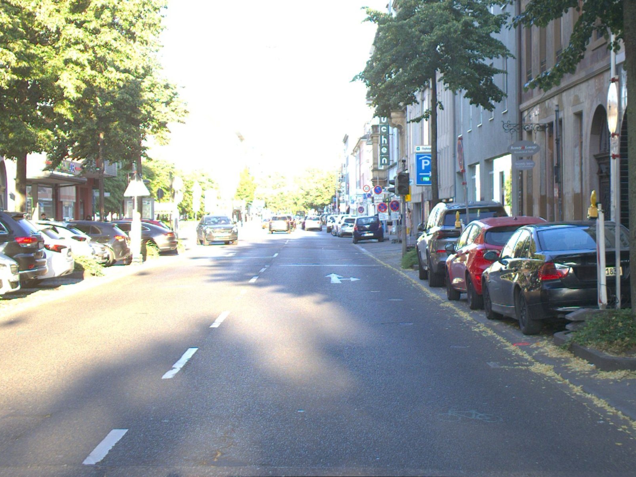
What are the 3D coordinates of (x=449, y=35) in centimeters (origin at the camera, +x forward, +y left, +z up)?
(3482, -338, 517)

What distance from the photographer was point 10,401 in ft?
37.7

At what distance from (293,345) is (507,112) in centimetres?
3213

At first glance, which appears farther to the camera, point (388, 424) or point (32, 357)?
point (32, 357)

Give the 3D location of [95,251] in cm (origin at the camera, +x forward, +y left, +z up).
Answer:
(3687, 599, -34)

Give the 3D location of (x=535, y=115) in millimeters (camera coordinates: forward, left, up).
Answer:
(42238, -6768, 3788)

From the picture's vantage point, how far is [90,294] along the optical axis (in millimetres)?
27475

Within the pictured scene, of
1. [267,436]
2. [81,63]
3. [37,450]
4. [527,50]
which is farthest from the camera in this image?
[527,50]

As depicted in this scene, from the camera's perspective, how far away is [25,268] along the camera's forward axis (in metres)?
25.5

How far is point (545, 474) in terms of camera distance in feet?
27.2

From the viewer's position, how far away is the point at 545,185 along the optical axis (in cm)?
4155

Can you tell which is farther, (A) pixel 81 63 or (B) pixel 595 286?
(A) pixel 81 63

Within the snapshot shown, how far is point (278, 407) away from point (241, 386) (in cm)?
137

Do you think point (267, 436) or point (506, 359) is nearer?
point (267, 436)

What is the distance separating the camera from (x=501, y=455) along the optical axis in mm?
8859

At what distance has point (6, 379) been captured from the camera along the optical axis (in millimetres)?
13277

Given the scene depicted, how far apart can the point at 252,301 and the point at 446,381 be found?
37.1 ft

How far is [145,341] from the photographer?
16.8 metres

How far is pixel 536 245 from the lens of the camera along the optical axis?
18.1 m

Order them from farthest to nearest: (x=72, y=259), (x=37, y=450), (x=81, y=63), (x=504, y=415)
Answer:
(x=81, y=63), (x=72, y=259), (x=504, y=415), (x=37, y=450)

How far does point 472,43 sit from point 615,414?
2483 cm

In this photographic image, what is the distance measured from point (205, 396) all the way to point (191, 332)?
6.44 metres

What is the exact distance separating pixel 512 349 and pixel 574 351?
1354mm
